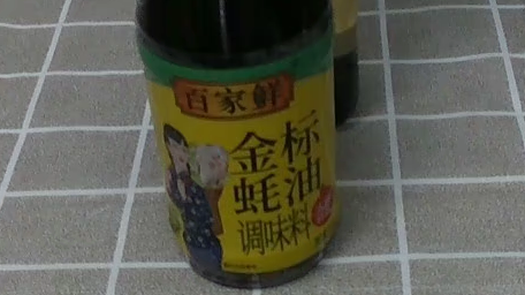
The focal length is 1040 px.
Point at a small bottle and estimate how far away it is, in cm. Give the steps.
Position in the image: (231, 0)
Edges: (141, 57), (331, 51)
Size in the image = √((331 - 141)² + (57 - 51)²) = 190 px
Actual size ≈ 5.2 cm
Depth = focal length × actual size / size in the image = 1040 × 5.2 / 190 = 28.5 cm
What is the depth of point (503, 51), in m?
0.42
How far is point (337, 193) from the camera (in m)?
0.33
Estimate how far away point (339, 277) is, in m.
0.33
